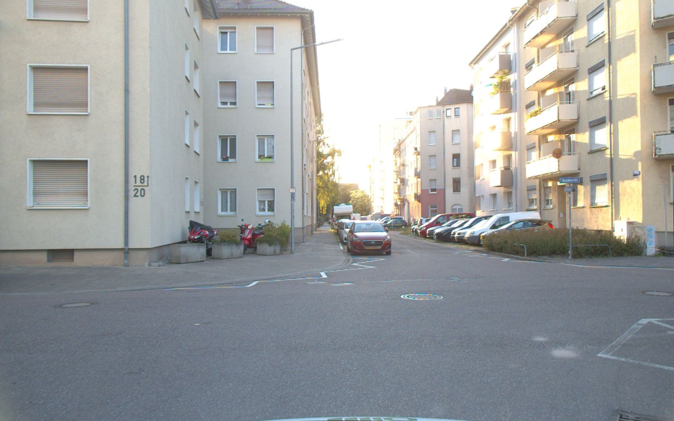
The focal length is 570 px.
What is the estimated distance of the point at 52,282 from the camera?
50.3 feet

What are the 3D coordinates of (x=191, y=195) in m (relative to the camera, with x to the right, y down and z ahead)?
(-6.76, -0.47, 25.35)

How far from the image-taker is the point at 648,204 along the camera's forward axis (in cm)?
2571

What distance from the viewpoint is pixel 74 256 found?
689 inches

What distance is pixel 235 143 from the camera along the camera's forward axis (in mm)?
34670

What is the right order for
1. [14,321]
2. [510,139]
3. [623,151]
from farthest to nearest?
[510,139] → [623,151] → [14,321]

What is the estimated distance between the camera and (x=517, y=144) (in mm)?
42296

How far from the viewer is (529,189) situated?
132 ft

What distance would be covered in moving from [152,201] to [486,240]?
16.0 metres

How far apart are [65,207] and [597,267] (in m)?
17.0

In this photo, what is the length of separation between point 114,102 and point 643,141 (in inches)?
882

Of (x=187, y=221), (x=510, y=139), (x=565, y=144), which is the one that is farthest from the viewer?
(x=510, y=139)

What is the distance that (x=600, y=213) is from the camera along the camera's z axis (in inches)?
1178

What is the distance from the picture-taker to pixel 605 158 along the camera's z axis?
1154 inches

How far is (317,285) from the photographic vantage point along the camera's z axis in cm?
1442

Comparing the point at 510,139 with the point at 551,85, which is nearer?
the point at 551,85

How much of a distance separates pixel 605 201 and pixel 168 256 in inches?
871

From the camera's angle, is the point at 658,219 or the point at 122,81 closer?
the point at 122,81

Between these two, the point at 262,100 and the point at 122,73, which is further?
the point at 262,100

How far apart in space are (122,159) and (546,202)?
28728 millimetres

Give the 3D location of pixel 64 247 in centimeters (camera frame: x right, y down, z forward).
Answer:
(-849, 116, 1728)

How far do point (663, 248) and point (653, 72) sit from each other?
7.86m

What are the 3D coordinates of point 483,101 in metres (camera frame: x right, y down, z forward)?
(12.68, -9.07, 50.99)
